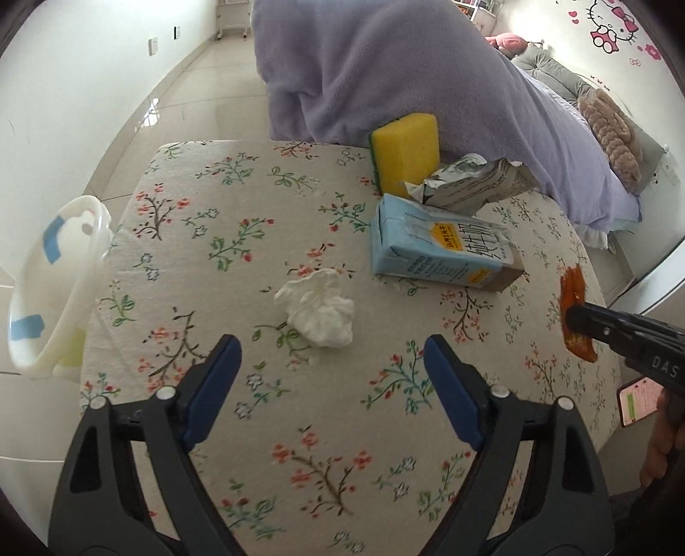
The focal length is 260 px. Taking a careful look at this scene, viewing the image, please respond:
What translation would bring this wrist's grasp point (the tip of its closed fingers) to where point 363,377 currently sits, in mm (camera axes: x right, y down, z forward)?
(18, 28, 12)

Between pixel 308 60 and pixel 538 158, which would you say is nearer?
pixel 308 60

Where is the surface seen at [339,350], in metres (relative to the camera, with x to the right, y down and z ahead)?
(0.005, 0.047, 0.148)

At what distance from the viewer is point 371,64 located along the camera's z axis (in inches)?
7.88

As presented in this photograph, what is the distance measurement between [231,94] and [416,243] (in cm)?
119.4

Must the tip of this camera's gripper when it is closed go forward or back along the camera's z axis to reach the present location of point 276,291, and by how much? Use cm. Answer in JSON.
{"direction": "forward", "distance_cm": 2.9}

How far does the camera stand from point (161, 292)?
0.466 feet

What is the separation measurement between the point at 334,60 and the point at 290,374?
0.280 m

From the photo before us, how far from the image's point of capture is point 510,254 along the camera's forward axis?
165 mm

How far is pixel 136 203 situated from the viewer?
168 millimetres

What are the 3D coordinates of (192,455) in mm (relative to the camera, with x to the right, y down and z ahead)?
(-75, 100, 100)

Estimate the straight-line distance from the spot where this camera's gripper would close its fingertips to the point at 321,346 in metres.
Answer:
0.020

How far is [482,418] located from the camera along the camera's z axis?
0.060m

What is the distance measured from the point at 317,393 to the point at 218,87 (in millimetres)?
1374

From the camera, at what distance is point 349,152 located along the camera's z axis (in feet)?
0.808

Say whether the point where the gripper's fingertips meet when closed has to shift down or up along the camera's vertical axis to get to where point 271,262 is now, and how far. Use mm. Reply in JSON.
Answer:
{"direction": "up", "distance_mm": 40}

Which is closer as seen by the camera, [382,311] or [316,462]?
[316,462]

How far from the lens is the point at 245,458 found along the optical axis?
0.351ft

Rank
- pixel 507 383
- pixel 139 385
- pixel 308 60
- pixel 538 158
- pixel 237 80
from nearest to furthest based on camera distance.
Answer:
pixel 139 385 < pixel 507 383 < pixel 308 60 < pixel 538 158 < pixel 237 80

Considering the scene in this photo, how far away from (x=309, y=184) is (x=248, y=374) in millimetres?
155

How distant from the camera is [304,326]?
0.140 metres

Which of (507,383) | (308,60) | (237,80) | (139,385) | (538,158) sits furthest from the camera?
(237,80)

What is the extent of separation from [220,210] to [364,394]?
6.33 inches

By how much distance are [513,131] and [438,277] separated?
234 millimetres

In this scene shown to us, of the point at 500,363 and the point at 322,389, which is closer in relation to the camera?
the point at 322,389

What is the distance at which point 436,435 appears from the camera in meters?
0.129

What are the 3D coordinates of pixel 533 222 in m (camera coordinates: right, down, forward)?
(0.263, -0.062, 0.265)
